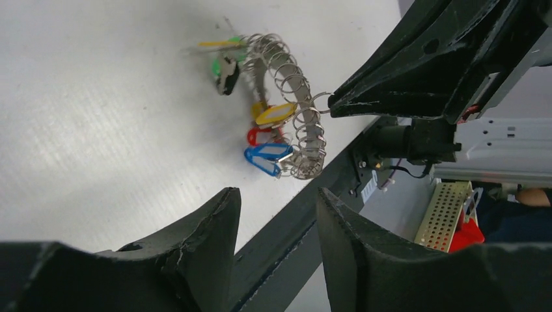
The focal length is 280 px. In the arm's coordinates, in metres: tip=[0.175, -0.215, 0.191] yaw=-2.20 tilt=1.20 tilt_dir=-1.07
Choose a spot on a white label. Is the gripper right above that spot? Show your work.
White label: pixel (370, 188)
Going straight down, the gripper lands at: (146, 193)
Offset right in the image ≈ 0.415 m
Offset up in the image ≈ 0.014 m
Image right, in the arm's axes = (cos(yaw), sin(yaw)) = (cos(-2.20), sin(-2.20)) = (-0.589, -0.808)
Image up, in the arm's axes = (-sin(yaw), cos(yaw)) = (0.808, -0.589)
Move = offset right × image right + offset up × image up = 0.415 × (-0.589, -0.808) + 0.014 × (0.808, -0.589) = (-0.233, -0.344) m
Goal = tip + move = (0.175, -0.215) + (-0.233, -0.344) = (-0.058, -0.559) m
Distance to move = √((-0.233)² + (-0.344)²) = 0.415 m
Lined up (within 0.02 m)? 0.415 ≥ 0.02, so no
